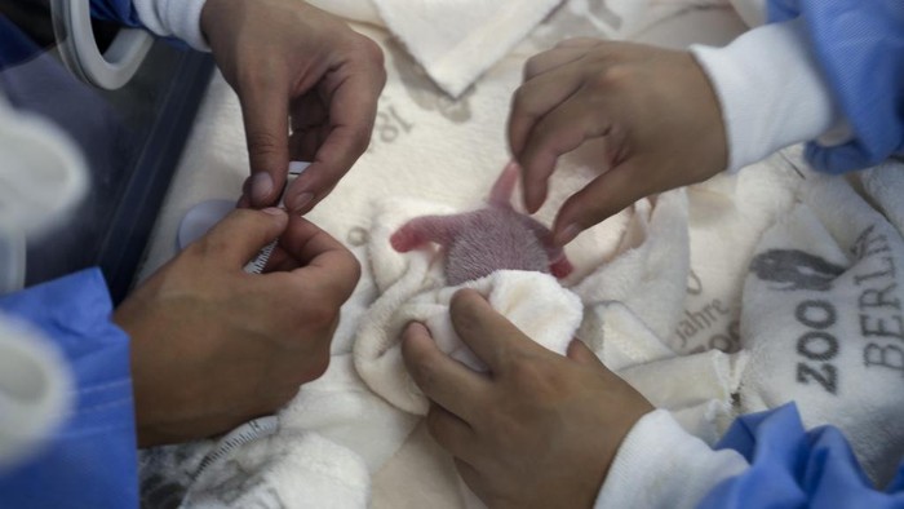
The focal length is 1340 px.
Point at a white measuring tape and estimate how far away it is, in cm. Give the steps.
Position in the image: (270, 247)
Edges: (255, 273), (300, 162)
Apparent size = sqrt((300 - 255)**2 + (273 - 162)**2) = 120 px
True size ~ 5.5 cm
Distance from the camera = focal length * true size / apparent size = 1340 * 5.5 / 120 = 61.4 cm
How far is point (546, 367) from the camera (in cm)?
60.3
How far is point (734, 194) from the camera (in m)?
0.748
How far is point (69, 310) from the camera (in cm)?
52.9
